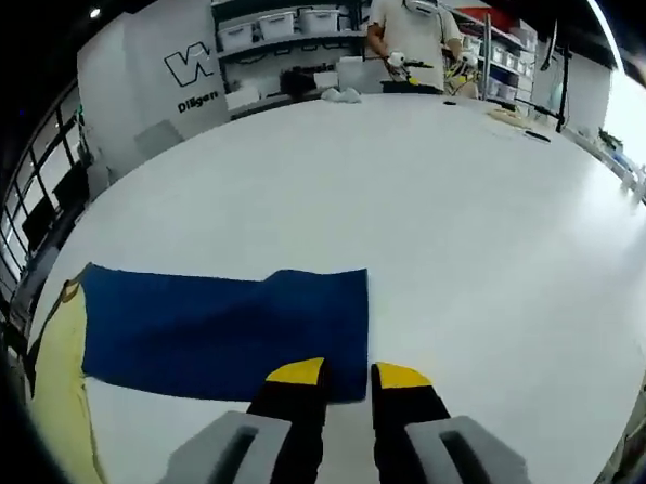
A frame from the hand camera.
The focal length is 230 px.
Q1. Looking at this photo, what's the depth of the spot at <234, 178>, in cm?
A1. 27.8 cm.

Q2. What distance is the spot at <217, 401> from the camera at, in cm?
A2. 10.6 cm.

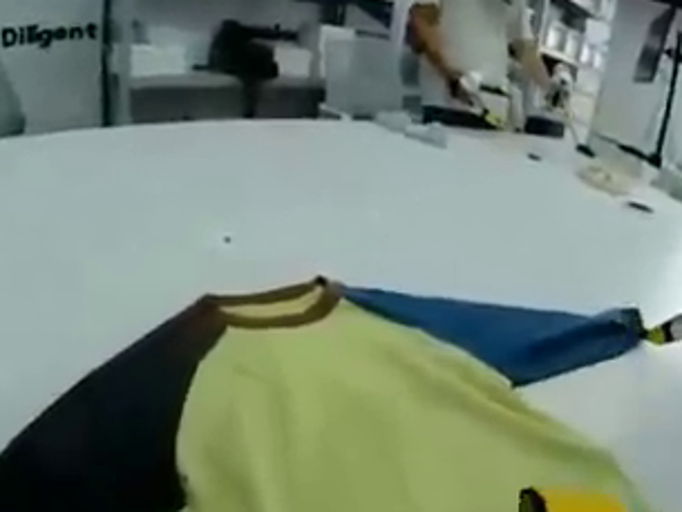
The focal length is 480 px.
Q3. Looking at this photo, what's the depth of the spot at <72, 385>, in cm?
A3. 30.5 cm.

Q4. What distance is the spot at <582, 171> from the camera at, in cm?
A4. 139.8 cm.

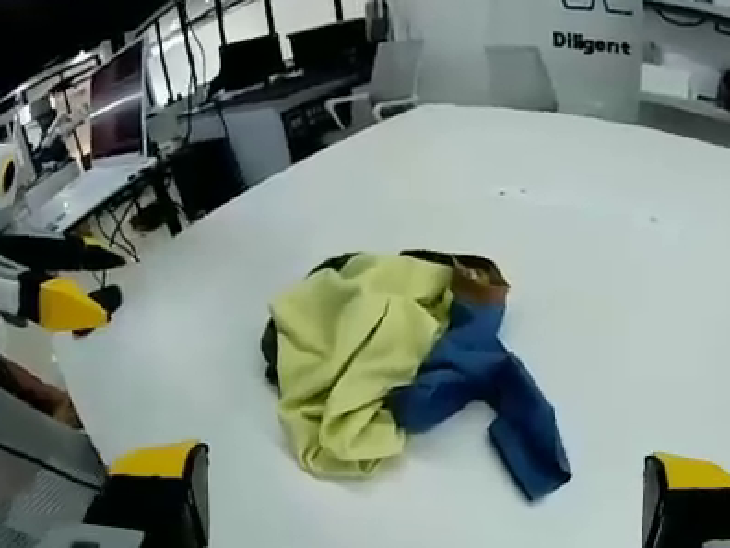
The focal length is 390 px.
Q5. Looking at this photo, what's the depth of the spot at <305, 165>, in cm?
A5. 82.2 cm.

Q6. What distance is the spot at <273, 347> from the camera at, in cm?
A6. 32.3 cm.

